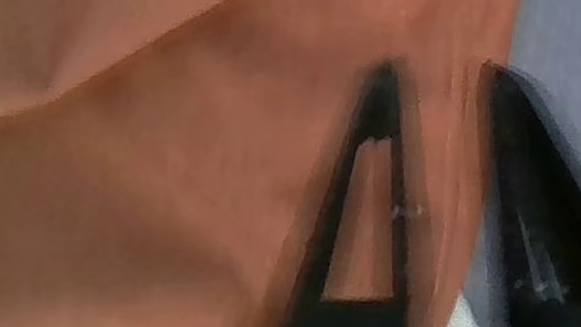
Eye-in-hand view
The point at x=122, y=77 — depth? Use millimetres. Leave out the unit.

185

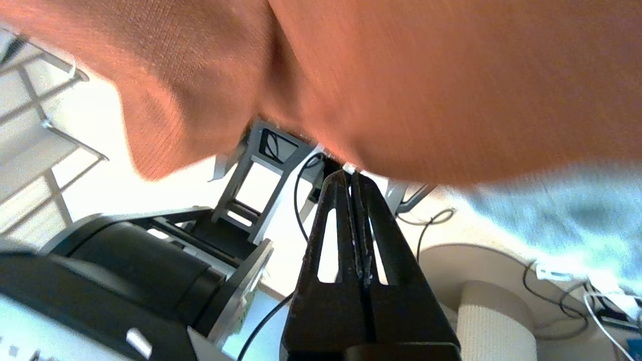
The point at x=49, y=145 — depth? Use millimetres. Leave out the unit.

1512

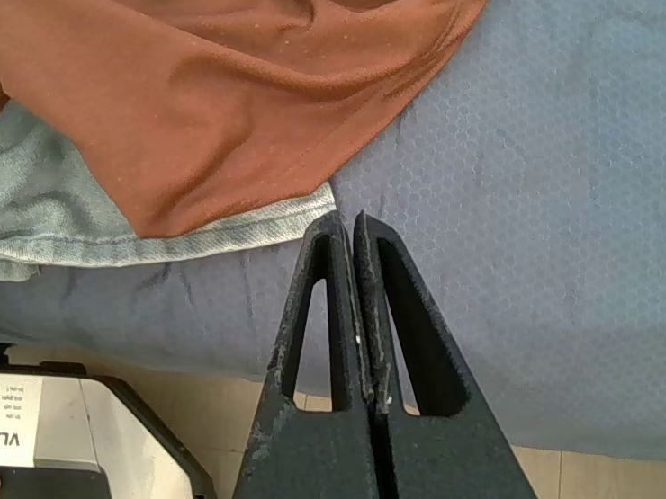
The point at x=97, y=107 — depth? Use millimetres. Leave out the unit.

313

